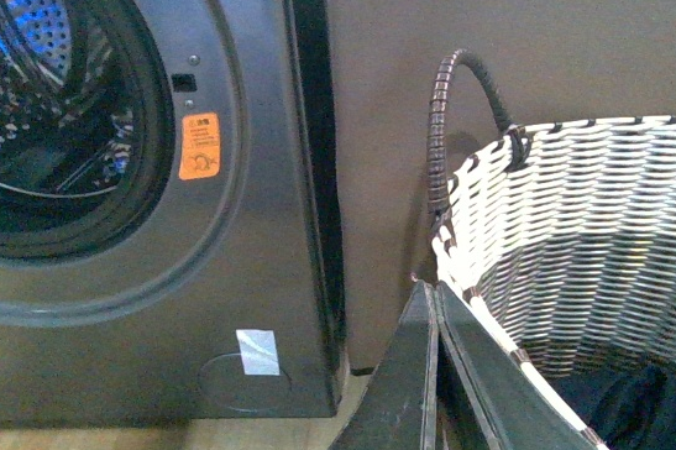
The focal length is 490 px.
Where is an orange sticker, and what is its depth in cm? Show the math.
Pixel: (200, 147)
Edges: (182, 146), (219, 146)
Size in pixels = 219 - 182 = 37 px
Physical size: about 3.3 cm
Depth = focal length * physical size / size in pixels = 490 * 3.3 / 37 = 43.7 cm
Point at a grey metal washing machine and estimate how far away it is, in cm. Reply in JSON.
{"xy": [162, 277], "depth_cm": 50.7}
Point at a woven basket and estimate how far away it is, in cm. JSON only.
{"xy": [607, 242], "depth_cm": 47.4}
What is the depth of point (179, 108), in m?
0.41
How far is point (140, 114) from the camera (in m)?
0.42
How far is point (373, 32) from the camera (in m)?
0.40
